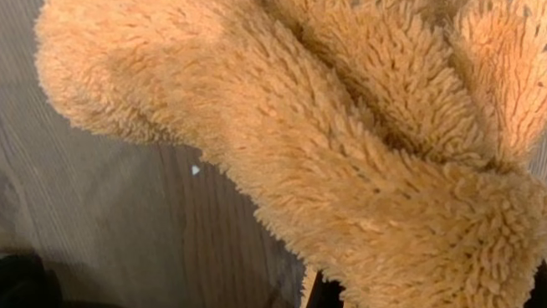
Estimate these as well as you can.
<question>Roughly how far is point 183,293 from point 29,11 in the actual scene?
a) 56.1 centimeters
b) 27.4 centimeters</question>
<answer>b) 27.4 centimeters</answer>
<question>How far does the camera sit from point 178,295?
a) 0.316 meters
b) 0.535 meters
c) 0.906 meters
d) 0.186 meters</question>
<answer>b) 0.535 meters</answer>
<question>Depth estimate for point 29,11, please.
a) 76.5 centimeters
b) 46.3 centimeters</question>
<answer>b) 46.3 centimeters</answer>
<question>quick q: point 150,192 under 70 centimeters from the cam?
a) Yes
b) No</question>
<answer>a) Yes</answer>
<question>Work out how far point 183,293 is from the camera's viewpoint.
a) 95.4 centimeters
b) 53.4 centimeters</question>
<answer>b) 53.4 centimeters</answer>
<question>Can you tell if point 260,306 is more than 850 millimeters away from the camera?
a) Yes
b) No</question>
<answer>b) No</answer>
